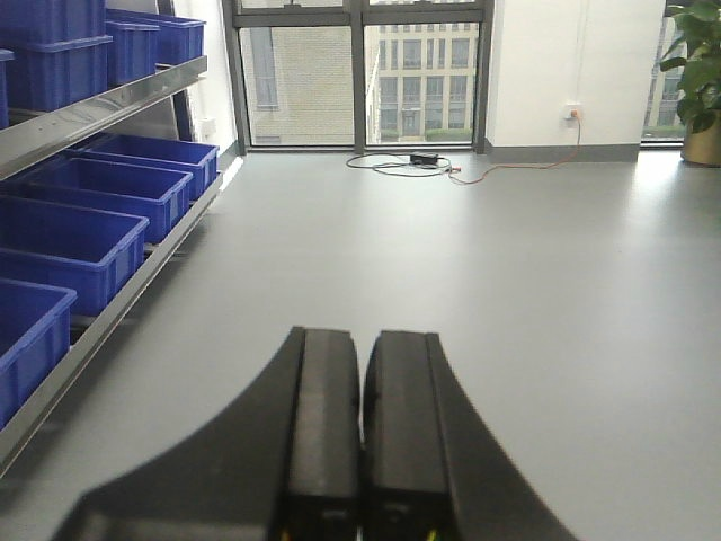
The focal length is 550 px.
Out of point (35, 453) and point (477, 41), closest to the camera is point (35, 453).
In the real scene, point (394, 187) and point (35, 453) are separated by 2.14 m, point to point.
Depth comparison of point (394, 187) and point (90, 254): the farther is point (394, 187).
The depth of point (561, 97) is 3.30 m.
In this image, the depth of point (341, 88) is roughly 3.53 m.
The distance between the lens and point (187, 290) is 2.04 m.
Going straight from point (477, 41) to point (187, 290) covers 2.38 m.
